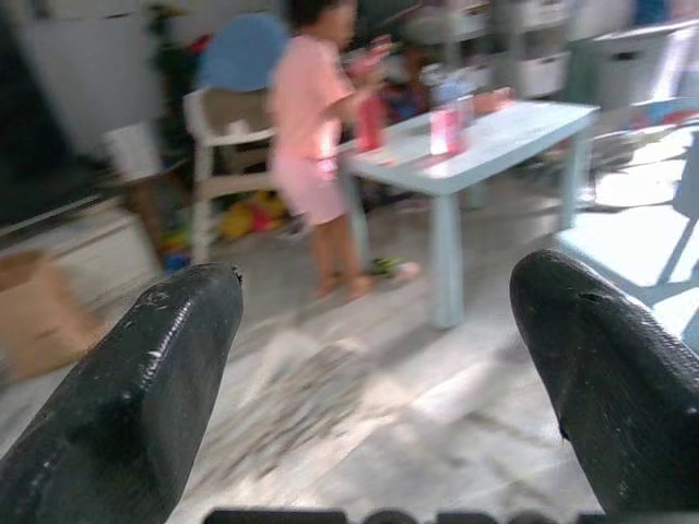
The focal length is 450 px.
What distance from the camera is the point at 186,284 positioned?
8.1cm

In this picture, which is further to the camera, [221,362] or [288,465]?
[288,465]

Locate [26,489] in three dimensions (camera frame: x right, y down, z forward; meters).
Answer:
(-0.047, 0.033, 0.064)

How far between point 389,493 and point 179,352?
952 millimetres

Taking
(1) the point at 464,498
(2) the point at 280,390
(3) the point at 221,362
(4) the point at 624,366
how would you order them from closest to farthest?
(4) the point at 624,366 → (3) the point at 221,362 → (1) the point at 464,498 → (2) the point at 280,390

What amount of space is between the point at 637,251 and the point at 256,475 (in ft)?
3.191

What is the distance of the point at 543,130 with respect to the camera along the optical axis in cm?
127.0

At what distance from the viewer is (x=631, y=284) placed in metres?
0.911

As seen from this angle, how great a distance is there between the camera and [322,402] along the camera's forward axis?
3.669 feet

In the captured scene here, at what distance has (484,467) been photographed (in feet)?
2.983

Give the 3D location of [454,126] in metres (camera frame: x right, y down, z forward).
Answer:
(0.262, -0.343, 1.155)

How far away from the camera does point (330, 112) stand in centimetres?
116.3

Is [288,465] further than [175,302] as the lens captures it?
Yes

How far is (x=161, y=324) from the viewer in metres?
0.068

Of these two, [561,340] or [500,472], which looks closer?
[561,340]

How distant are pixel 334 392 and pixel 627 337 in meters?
1.128

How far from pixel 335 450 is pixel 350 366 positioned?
257mm

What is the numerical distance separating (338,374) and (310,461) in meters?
0.255

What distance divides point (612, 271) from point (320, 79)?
80.4 centimetres

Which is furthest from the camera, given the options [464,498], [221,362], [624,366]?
[464,498]

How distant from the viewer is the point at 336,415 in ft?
3.539

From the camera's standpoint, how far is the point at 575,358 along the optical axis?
0.248 feet

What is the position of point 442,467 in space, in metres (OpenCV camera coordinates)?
(0.185, 0.434, 0.923)
